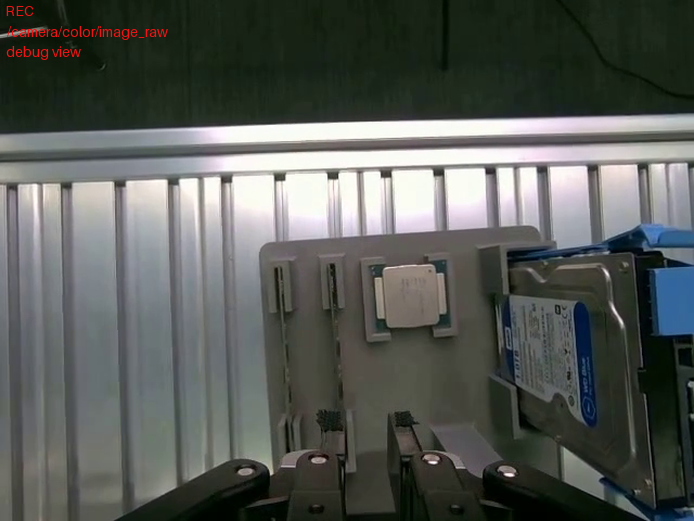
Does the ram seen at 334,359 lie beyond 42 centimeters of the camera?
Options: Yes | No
No
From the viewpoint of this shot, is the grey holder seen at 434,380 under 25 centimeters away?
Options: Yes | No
No
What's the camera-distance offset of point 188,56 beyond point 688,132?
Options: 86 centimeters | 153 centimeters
86 centimeters
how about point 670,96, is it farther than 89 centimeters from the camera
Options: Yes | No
Yes
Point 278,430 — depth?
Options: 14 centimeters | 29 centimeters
29 centimeters
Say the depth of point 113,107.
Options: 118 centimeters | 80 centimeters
118 centimeters
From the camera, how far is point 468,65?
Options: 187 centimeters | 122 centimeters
122 centimeters
